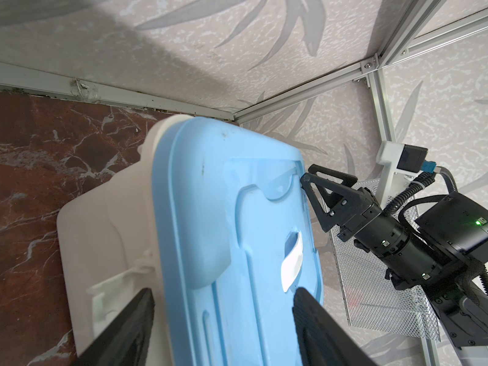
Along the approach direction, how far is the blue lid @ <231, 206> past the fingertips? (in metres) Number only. 0.045
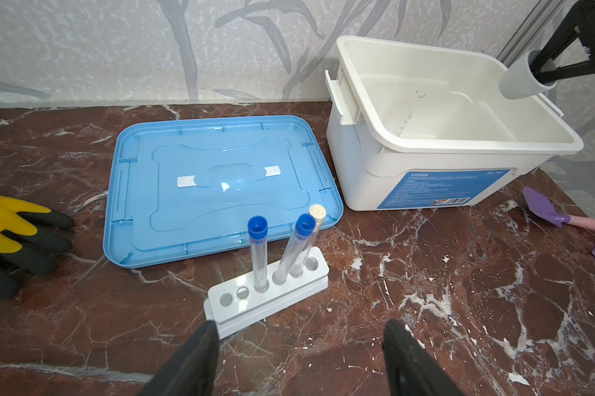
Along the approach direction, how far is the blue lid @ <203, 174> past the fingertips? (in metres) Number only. 0.316
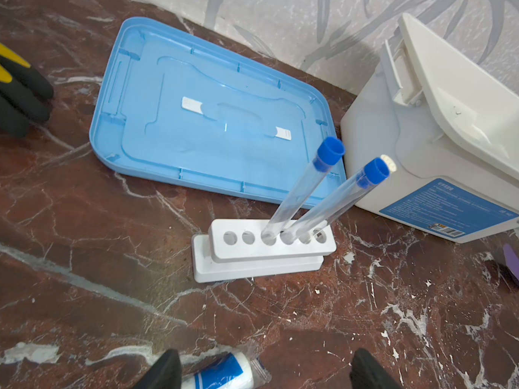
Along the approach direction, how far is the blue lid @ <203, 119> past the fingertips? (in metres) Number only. 0.302
